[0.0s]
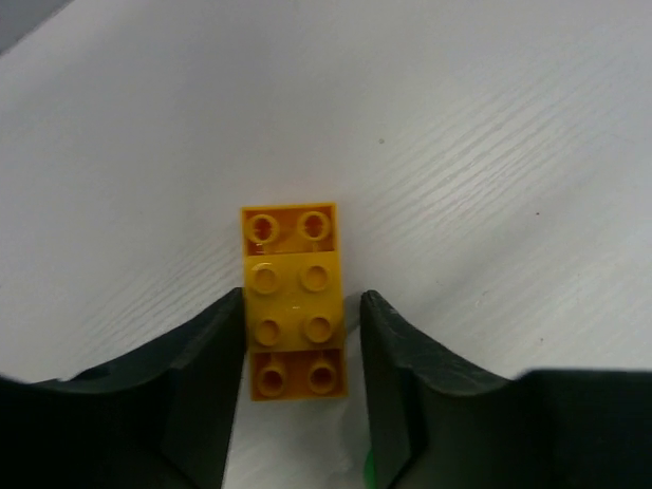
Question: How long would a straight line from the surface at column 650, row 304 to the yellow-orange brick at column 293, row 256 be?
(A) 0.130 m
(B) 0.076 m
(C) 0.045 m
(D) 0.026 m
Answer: (A) 0.130 m

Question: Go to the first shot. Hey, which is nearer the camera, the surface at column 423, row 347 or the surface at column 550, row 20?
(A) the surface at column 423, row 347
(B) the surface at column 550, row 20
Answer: (A) the surface at column 423, row 347

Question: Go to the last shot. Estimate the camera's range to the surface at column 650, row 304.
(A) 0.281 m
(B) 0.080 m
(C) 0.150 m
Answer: (C) 0.150 m

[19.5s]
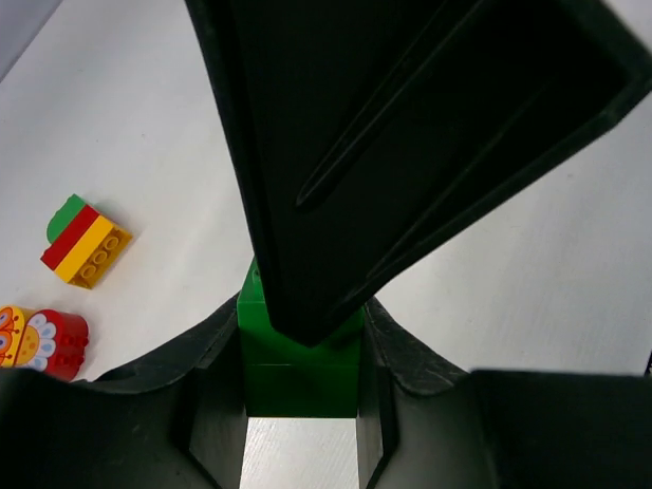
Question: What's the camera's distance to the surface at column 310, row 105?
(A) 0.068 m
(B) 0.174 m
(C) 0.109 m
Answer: (A) 0.068 m

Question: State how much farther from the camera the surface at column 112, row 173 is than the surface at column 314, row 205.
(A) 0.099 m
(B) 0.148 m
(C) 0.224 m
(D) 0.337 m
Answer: (D) 0.337 m

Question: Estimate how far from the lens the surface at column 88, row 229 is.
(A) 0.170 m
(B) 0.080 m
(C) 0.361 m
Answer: (C) 0.361 m

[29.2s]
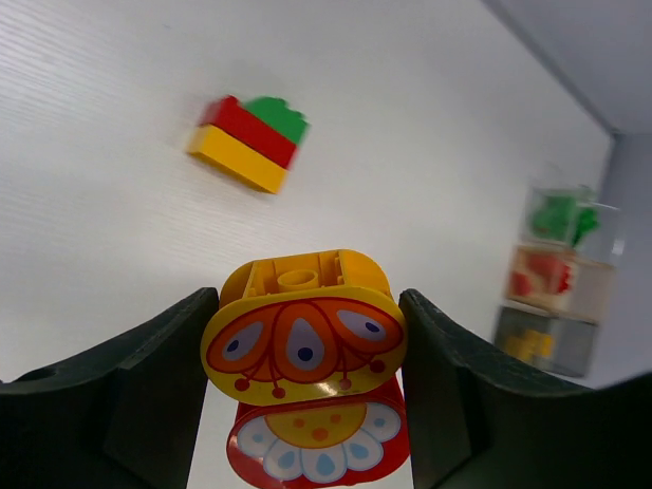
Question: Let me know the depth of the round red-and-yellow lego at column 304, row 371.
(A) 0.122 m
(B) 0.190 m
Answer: (A) 0.122 m

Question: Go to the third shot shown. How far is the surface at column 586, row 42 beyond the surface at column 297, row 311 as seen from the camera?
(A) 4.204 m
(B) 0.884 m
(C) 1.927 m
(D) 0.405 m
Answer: (D) 0.405 m

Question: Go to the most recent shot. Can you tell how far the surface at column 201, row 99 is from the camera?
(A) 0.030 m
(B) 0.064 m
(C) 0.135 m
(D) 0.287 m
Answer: (D) 0.287 m

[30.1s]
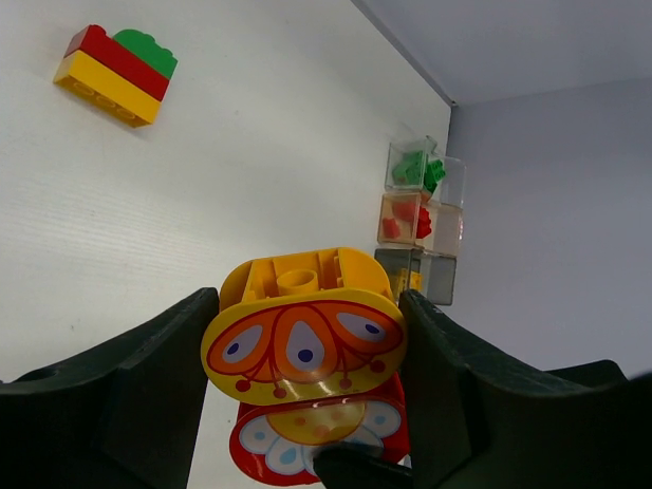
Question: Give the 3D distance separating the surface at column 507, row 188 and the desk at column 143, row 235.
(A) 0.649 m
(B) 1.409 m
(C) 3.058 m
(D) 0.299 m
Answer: (A) 0.649 m

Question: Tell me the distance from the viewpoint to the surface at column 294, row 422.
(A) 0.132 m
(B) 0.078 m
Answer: (A) 0.132 m

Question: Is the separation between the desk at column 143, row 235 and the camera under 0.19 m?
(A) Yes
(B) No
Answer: (B) No

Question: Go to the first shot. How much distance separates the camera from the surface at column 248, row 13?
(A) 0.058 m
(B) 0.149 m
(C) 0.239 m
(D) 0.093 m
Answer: (B) 0.149 m

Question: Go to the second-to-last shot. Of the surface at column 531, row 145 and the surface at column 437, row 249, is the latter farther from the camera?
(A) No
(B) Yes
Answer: (A) No

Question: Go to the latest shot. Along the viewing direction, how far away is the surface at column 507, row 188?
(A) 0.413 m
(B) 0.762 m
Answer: (B) 0.762 m

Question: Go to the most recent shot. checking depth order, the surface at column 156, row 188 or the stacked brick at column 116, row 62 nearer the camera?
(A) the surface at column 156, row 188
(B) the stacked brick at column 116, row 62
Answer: (B) the stacked brick at column 116, row 62

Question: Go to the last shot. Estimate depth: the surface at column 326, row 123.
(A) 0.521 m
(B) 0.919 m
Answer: (A) 0.521 m

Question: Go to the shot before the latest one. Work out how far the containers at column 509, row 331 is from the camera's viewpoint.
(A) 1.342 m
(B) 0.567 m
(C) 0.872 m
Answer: (B) 0.567 m

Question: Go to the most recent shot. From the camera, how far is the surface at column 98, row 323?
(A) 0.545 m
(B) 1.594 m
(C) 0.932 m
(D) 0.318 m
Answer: (D) 0.318 m

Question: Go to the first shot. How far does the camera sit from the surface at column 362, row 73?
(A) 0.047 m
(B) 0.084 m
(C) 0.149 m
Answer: (C) 0.149 m

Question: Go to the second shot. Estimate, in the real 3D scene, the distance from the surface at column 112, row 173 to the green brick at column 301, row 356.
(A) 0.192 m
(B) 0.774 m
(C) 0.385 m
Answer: (C) 0.385 m

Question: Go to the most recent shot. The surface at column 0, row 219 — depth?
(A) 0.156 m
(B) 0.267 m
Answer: (B) 0.267 m

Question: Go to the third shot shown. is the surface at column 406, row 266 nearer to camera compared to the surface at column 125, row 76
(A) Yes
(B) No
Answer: (B) No

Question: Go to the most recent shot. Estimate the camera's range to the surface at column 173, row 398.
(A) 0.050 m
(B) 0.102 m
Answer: (B) 0.102 m

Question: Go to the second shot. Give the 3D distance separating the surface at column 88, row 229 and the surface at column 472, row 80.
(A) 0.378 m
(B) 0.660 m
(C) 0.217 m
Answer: (A) 0.378 m

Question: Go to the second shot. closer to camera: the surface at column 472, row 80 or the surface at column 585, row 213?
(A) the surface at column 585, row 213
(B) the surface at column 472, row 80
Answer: (B) the surface at column 472, row 80

